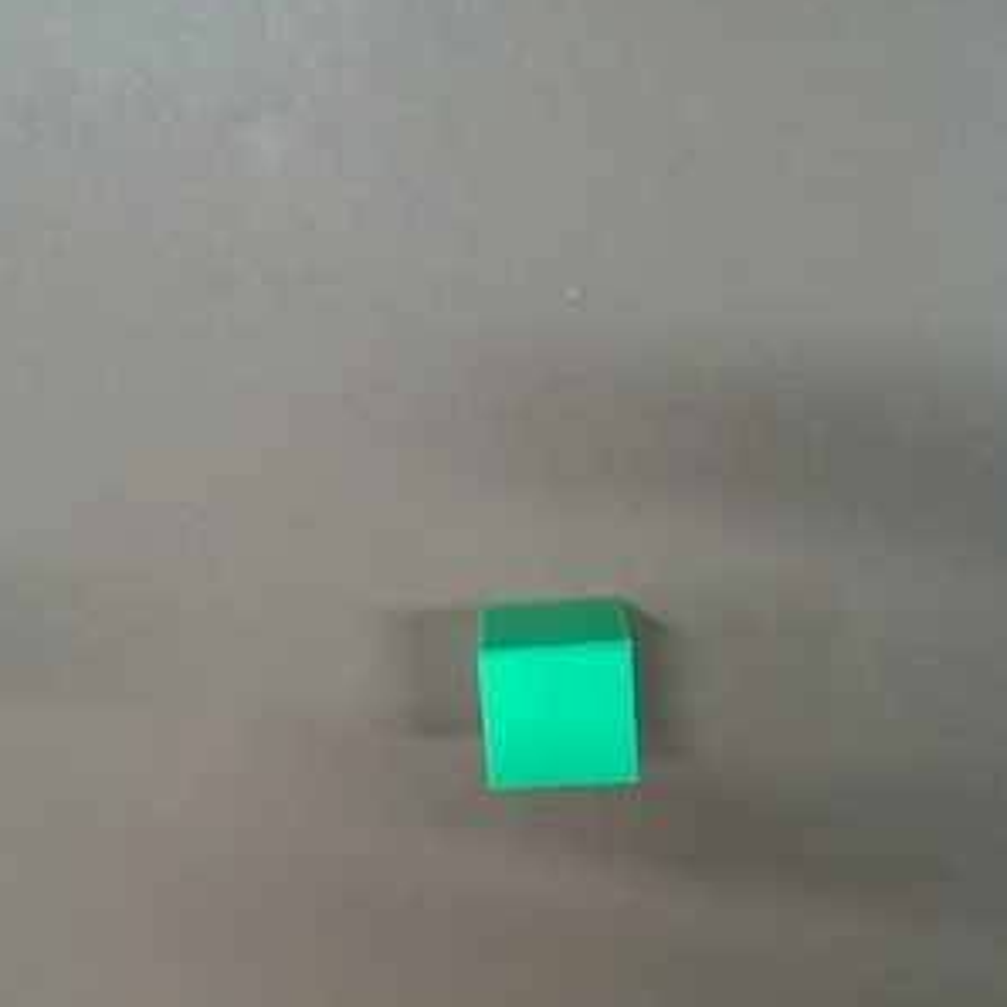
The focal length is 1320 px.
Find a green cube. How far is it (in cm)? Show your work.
Pixel: (557, 662)
Edges: (553, 605), (562, 785)
Span in the image = sqrt((562 - 553)**2 + (785 - 605)**2) = 180 px
Physical span ~ 4.1 cm
Depth = focal length * physical span / span in the image = 1320 * 4.1 / 180 = 30.1 cm
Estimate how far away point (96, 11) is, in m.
0.274
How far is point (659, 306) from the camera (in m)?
0.282
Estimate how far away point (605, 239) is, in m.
0.278
